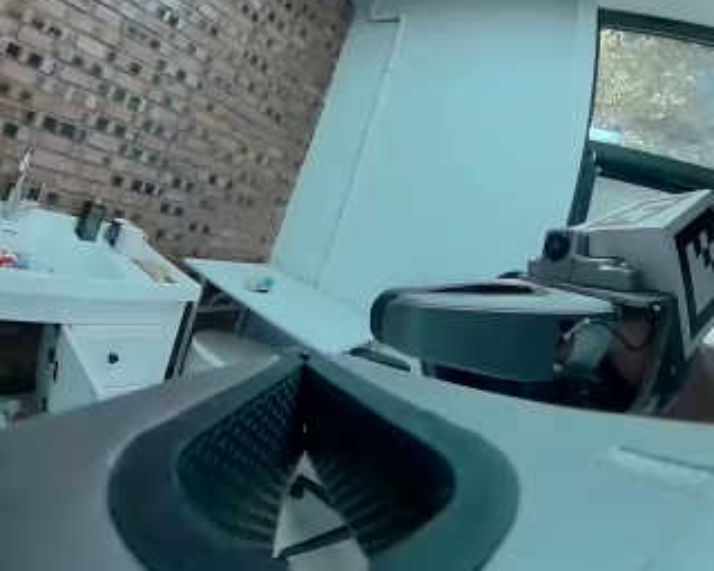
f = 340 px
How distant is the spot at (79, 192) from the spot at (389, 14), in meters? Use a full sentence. Measured in 3D, the distance from the spot at (389, 14) to the spot at (79, 192) is 1.93 m.
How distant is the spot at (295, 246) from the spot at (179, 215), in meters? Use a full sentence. Measured in 3D, the distance from the spot at (179, 215) to the spot at (295, 246) is 0.71 m.
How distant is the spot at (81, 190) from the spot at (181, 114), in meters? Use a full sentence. Measured in 3D, the distance from the spot at (181, 114) to the spot at (81, 190) is 0.51 m.
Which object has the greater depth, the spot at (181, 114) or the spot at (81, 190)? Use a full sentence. Of the spot at (181, 114) and the spot at (81, 190), the camera is farther from the spot at (181, 114).
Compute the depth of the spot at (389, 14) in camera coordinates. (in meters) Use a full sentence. Along the camera's viewing axis, the spot at (389, 14) is 1.60 m out.
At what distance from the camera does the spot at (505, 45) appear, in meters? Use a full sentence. The spot at (505, 45) has a depth from the camera of 1.34 m.
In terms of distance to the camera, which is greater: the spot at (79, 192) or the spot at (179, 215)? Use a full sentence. Comparing the spot at (79, 192) with the spot at (179, 215), the object at greater depth is the spot at (179, 215).
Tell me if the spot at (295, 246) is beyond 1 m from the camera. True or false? true
